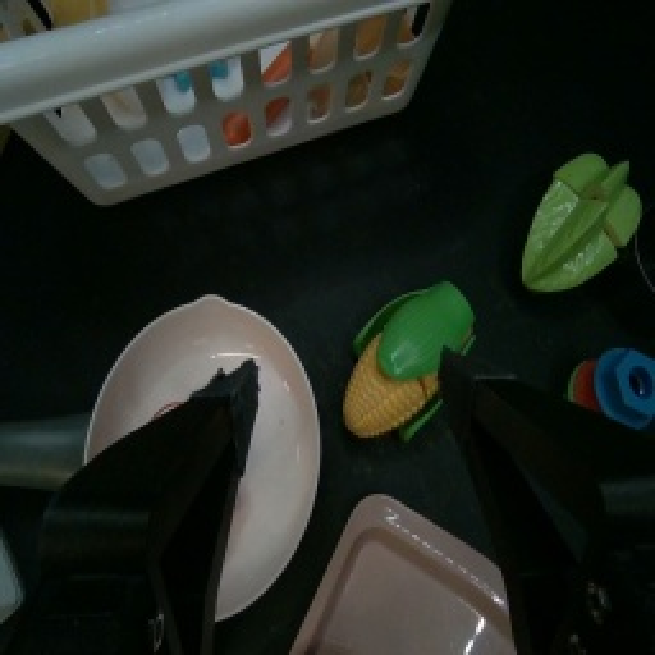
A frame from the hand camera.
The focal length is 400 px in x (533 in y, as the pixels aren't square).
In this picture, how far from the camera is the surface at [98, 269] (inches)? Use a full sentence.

The surface at [98, 269] is at a depth of 10.1 inches.

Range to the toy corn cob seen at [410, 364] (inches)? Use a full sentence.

In camera coordinates, the toy corn cob seen at [410, 364] has a depth of 8.1 inches.

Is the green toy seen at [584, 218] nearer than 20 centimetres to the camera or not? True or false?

False

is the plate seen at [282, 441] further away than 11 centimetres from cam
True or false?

True

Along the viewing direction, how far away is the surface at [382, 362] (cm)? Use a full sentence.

The surface at [382, 362] has a depth from the camera of 20.7 centimetres.

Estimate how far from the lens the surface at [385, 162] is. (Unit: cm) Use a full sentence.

Measured from the camera, the surface at [385, 162] is 28.6 centimetres away.

